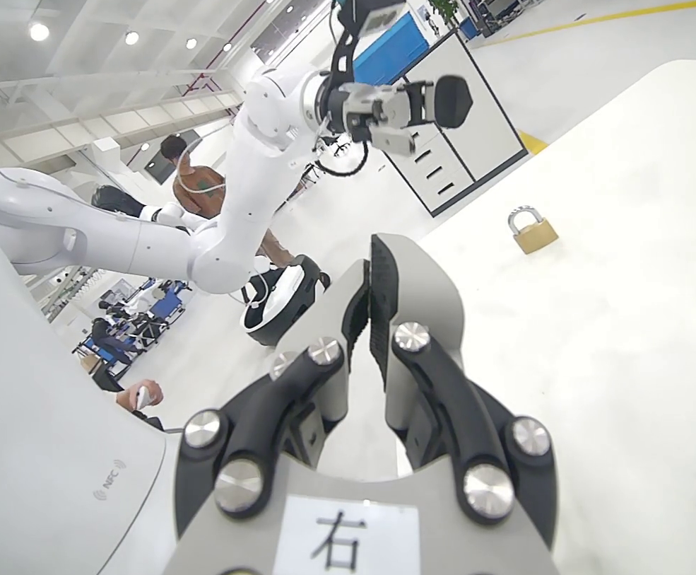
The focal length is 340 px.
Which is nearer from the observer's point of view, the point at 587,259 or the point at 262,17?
the point at 587,259

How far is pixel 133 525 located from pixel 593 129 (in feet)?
2.515

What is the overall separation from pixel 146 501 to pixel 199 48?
7.114 m

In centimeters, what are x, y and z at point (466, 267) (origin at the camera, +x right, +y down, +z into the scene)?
(17.8, -3.1, 49.8)

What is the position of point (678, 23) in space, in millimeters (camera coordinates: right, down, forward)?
(2121, -1668, 1817)

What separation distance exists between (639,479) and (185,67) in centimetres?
735.2

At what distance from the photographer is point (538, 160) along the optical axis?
0.550 metres

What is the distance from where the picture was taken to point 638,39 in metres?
2.029

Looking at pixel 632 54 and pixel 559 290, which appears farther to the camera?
pixel 632 54

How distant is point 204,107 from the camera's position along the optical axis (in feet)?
18.986

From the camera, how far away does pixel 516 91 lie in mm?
2931

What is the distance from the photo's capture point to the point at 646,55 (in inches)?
72.94

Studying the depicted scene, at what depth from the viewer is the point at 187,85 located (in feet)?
18.622

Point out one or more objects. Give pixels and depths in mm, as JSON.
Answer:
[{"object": "silver shackle", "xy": [511, 221], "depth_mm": 398}]

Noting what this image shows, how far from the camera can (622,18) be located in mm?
2394

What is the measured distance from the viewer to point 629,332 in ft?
0.900

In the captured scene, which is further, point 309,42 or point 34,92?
point 309,42

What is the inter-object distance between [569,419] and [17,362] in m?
0.485
